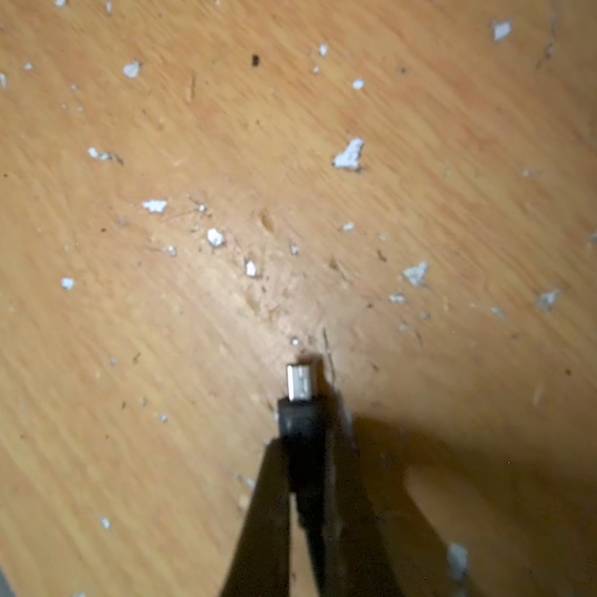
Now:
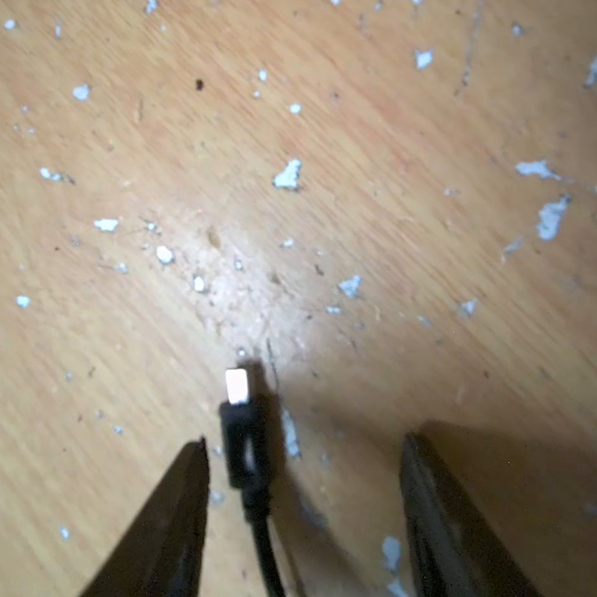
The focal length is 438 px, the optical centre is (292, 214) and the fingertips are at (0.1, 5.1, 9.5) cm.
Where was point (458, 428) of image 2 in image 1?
[535, 430]
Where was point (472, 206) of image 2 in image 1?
[555, 189]
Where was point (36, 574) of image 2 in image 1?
[75, 564]
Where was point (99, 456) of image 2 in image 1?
[143, 445]
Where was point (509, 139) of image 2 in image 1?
out of view
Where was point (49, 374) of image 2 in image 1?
[93, 359]
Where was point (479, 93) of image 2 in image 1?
[564, 66]
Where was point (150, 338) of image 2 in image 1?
[198, 324]
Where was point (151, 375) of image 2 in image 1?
[198, 363]
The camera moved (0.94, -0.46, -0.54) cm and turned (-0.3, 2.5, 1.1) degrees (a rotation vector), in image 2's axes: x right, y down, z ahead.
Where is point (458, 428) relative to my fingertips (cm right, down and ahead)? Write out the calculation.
Same point in image 1: (535, 430)
Lens distortion: small
With the camera's turn undone = (535, 430) rotated by (0.3, -2.5, -1.1) degrees = (514, 418)
Disparity in x = 514 − 458 = 56 px
Pixels from centre = 514 − 292 = 222 px
Depth = (focal length × move right − pixels from centre × move ahead) / disparity = (438 × 0.94 − 222 × (-0.54)) / 56 = (411.72 − (-119.88)) / 56 = 531.6 / 56 = 9.5 cm
Right of the camera ≈ 3.6 cm
Down from the camera ≈ 4.3 cm
Offset = (right, down, depth) − fingertips = (3.6, 4.3, 9.5) − (0.1, 5.1, 9.5) = (3.5, -0.8, 0.0) cm
If I closed now, would that point be between the fingertips? maybe
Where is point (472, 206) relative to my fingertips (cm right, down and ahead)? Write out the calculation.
Same point in image 1: (555, 189)
Lens distortion: small
With the camera's turn undone = (555, 189) rotated by (0.3, -2.5, -1.1) degrees = (529, 183)
Disparity in x = 529 − 472 = 57 px
Pixels from centre = 529 − 292 = 237 px
Depth = (focal length × move right − pixels from centre × move ahead) / disparity = (438 × 0.94 − 237 × (-0.54)) / 57 = (411.72 − (-127.98)) / 57 = 539.7 / 57 = 9.5 cm
Right of the camera = (x − centre x) × depth / focal length = (472 − 292) × 9.5 / 438 = 3.9 cm
Down from the camera = (y − centre y) × depth / focal length = (206 − 214) × 9.5 / 438 = -0.2 cm
Offset = (right, down, depth) − fingertips = (3.9, -0.2, 9.5) − (0.1, 5.1, 9.5) = (3.8, -5.3, 0.0) cm
If I closed now, would that point be between the fingertips? no
